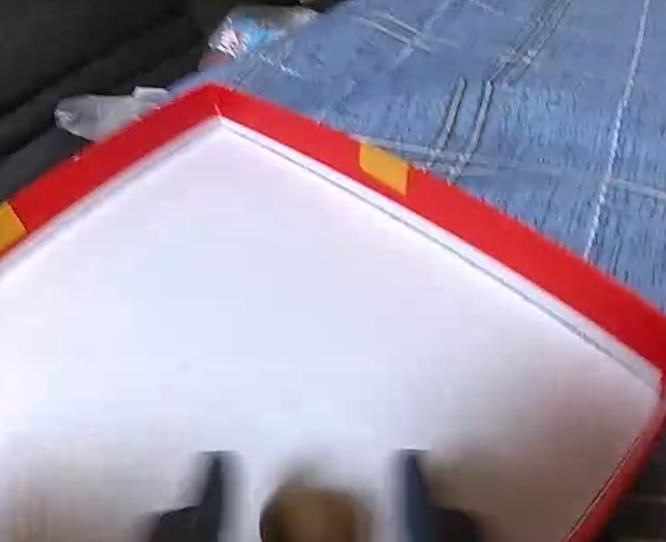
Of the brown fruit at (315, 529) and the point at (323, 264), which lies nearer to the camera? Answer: the brown fruit at (315, 529)
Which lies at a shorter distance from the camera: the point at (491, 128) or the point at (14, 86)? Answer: the point at (491, 128)
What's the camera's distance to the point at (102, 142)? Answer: 9.8 inches
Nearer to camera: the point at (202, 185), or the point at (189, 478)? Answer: the point at (189, 478)
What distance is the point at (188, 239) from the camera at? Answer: 9.1 inches
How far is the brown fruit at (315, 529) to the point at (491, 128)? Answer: 8.4 inches
